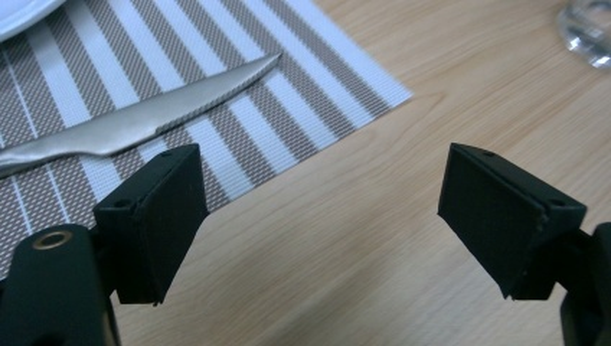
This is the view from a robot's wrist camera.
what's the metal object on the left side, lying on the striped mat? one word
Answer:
Knife
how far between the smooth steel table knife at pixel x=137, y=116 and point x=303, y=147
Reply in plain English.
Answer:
Between the smooth steel table knife at pixel x=137, y=116 and point x=303, y=147, the distance is 79 millimeters.
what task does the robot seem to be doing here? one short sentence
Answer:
It seems to be setting or clearing a dining table.
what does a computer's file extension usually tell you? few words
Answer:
The file's type or format
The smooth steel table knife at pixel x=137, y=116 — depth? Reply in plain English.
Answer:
The smooth steel table knife at pixel x=137, y=116 sits 145 millimeters from the camera.
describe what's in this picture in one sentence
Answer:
A black gripper is open over a light wooden table with a metal knife on a striped grey and white placemat, part of a white dish at the top left and part of a clear glass object at the top right.
